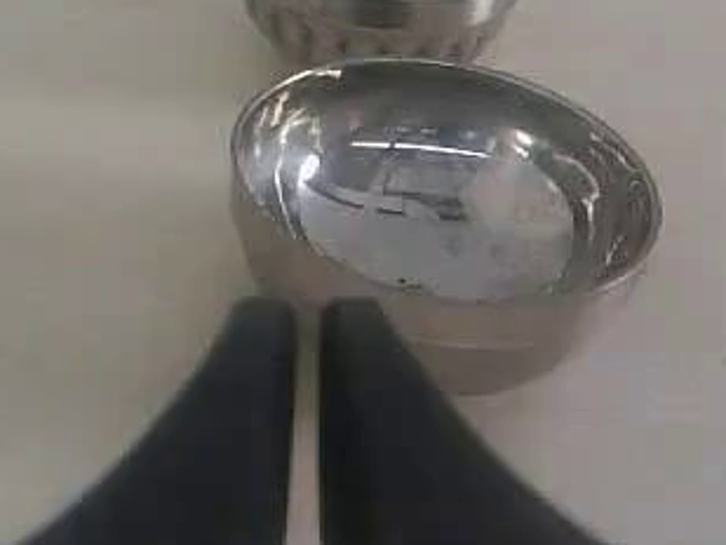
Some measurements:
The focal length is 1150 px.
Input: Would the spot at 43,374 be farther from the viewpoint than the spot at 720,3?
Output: No.
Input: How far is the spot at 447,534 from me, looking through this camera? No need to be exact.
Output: 8 centimetres.
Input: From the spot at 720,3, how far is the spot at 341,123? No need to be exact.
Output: 35 centimetres.
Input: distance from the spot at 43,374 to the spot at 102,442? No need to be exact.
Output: 4 centimetres.
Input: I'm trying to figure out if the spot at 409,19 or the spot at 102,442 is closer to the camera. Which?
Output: The spot at 102,442.
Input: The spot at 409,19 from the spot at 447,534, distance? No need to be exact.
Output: 38 centimetres.
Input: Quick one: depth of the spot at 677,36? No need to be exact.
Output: 62 centimetres.
